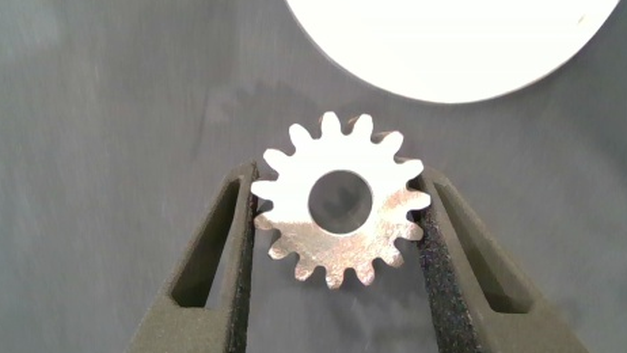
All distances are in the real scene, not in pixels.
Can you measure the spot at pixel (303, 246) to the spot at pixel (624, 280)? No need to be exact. I'd say 6 inches.
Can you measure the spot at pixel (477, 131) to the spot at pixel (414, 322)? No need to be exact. I'd say 3 inches.
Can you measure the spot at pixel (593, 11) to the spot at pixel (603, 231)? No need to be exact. I'd say 3 inches.
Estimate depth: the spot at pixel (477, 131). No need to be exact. 7 inches or so.
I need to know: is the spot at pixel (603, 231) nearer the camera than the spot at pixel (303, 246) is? no
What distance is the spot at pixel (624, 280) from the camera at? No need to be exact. Roughly 7 inches from the viewpoint.
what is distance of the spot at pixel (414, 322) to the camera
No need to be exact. Approximately 7 inches.
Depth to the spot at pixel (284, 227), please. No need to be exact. Estimated at 4 inches.
